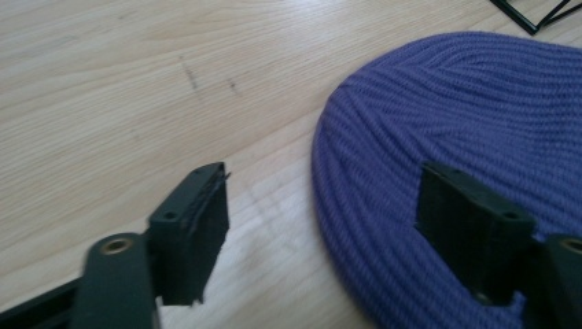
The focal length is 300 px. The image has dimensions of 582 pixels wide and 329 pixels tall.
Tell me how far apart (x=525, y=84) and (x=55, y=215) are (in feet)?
0.878

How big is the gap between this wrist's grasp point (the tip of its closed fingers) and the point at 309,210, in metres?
0.045

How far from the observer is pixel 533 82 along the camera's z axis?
171 mm

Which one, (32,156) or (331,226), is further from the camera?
(32,156)

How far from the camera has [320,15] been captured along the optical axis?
0.210 m

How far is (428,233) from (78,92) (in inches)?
8.12

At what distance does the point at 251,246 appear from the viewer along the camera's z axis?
14.8 centimetres

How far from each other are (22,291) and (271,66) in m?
0.174

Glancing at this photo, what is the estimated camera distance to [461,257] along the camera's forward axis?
0.256ft

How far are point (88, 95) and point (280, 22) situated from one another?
0.132 meters

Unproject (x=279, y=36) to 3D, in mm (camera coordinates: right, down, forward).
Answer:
(-8, -87, 202)

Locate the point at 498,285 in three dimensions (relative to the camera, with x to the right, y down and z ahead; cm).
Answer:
(5.0, 2.9, 7.1)

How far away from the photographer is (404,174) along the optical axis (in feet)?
0.485

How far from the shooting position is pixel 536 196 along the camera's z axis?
0.137 m

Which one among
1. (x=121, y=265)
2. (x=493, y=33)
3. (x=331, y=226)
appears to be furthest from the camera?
(x=493, y=33)

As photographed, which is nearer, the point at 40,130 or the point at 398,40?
the point at 40,130

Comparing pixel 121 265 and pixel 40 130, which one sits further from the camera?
pixel 40 130

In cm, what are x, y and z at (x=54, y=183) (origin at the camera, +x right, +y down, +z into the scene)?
(-12.8, 1.0, 15.9)

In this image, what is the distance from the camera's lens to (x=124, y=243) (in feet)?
0.215

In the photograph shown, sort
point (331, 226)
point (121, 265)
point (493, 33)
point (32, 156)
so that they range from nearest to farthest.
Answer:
point (121, 265)
point (331, 226)
point (32, 156)
point (493, 33)

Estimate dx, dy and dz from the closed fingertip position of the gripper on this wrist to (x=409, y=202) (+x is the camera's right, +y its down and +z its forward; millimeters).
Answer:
(47, 10, 27)

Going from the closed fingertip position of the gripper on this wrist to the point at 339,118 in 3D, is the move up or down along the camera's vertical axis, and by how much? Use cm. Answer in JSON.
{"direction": "up", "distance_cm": 3.3}

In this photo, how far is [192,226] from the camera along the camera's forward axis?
0.070m

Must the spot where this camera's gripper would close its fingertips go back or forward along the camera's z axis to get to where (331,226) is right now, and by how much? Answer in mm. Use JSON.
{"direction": "forward", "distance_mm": 31}

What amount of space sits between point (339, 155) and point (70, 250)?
14.2 centimetres

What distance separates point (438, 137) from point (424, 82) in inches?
1.51

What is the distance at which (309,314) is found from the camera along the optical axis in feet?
0.447
